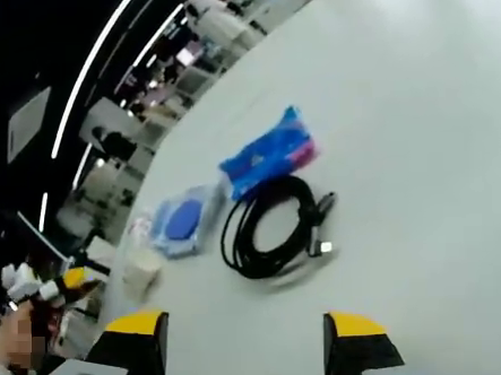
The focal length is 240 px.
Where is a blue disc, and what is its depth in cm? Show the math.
Pixel: (181, 224)
Edges: (174, 240), (194, 199)
Span in pixels = √((194 − 174)² + (240 − 199)²) = 46 px
Physical span ≈ 7.7 cm
Distance = focal length × physical span / span in pixels = 240 × 7.7 / 46 = 40.2 cm
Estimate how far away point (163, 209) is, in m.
0.48
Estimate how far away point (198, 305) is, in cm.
26.6
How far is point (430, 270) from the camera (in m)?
0.11
